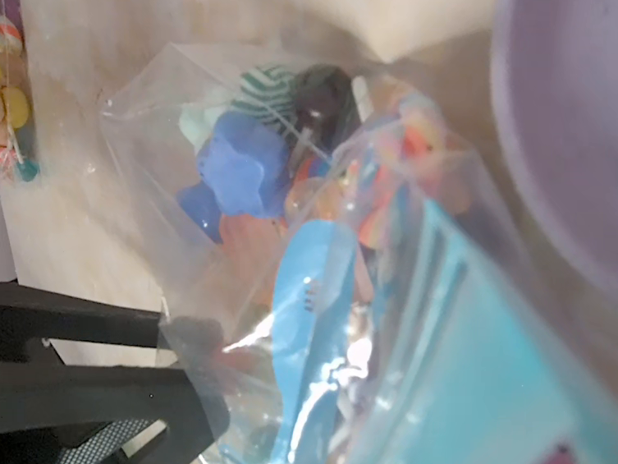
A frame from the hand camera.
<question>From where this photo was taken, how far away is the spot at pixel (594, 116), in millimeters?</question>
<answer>88mm</answer>
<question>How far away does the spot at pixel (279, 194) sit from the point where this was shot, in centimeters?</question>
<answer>13cm</answer>
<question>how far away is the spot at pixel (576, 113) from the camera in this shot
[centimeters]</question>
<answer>9cm</answer>
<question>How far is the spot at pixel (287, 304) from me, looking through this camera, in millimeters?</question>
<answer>111mm</answer>
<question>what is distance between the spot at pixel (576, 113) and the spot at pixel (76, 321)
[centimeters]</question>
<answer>15cm</answer>
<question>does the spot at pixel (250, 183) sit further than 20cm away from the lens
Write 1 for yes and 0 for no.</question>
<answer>0</answer>
